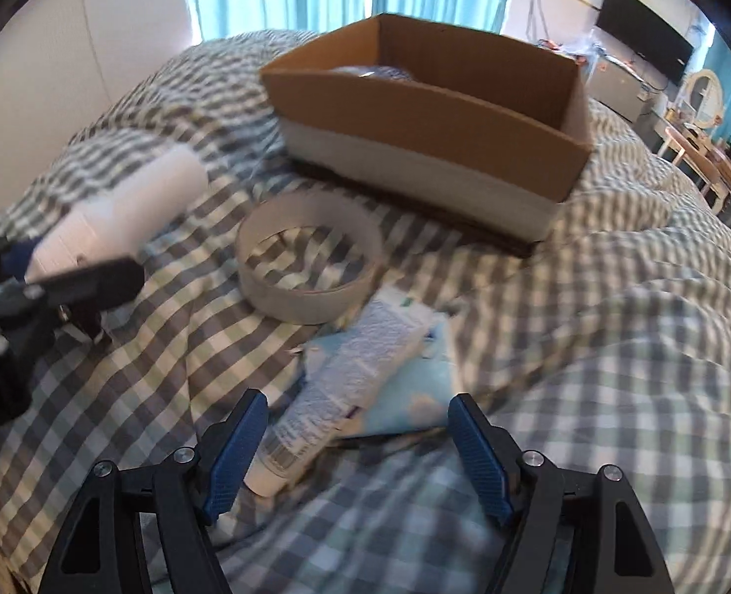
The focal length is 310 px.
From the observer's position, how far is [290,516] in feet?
0.339

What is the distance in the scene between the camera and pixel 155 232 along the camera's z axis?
11.5 cm

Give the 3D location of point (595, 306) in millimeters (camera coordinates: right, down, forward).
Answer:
(134, 3, 140)

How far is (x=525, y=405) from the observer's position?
121 millimetres

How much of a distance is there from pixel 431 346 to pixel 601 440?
8.7 centimetres

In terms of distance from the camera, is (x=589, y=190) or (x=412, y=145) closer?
(x=412, y=145)

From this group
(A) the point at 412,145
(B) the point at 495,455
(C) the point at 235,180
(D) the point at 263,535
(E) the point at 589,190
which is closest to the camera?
(B) the point at 495,455

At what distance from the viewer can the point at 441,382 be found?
0.418 feet

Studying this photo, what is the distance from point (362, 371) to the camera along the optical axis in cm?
12.5

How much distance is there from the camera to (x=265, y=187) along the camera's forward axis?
0.726 feet

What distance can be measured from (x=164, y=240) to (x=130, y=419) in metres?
0.103

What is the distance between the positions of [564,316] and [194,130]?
0.298 meters

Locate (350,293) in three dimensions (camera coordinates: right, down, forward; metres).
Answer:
(-0.008, -0.002, 0.158)

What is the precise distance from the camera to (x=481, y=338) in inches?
6.17

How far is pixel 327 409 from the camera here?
12.1 cm

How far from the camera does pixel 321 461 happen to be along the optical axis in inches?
5.19

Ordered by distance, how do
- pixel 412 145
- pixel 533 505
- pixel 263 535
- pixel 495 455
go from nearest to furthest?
pixel 533 505 → pixel 495 455 → pixel 263 535 → pixel 412 145

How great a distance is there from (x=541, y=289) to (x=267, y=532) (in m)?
0.202

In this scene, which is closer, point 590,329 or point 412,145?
point 590,329

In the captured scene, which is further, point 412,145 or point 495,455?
point 412,145

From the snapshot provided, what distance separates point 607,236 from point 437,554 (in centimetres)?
24.4

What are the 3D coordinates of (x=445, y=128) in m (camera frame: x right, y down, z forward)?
(0.044, -0.093, 0.145)

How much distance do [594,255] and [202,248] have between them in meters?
0.263
